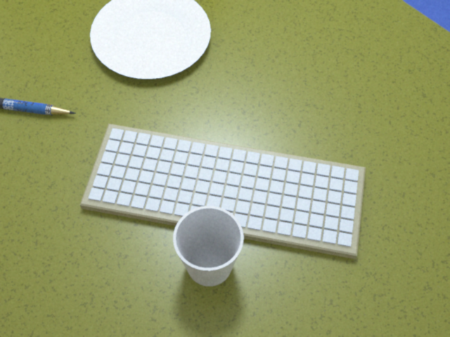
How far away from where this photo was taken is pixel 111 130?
862mm

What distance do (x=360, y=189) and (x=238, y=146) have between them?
172 mm

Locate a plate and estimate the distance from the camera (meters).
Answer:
(150, 36), 0.961 meters

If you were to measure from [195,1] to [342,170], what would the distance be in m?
0.382

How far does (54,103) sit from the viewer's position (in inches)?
35.49

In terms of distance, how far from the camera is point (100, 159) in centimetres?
83.9

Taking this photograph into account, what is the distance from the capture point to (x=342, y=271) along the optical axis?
0.775 meters

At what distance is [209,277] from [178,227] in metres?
0.069

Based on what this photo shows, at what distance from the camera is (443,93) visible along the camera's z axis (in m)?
0.915

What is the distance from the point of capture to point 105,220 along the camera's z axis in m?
0.808

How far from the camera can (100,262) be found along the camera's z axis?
2.555ft

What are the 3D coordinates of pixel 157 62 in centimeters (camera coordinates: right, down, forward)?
(-10.1, -15.8, 93.3)

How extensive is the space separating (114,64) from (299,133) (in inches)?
11.46

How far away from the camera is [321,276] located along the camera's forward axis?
0.772 meters

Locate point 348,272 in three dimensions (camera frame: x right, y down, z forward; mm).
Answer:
(153, 130, 774)

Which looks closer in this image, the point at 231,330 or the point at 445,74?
the point at 231,330

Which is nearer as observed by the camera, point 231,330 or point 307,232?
point 231,330

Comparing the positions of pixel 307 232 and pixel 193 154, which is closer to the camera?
pixel 307 232

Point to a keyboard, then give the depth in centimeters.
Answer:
(230, 182), 81.8 centimeters
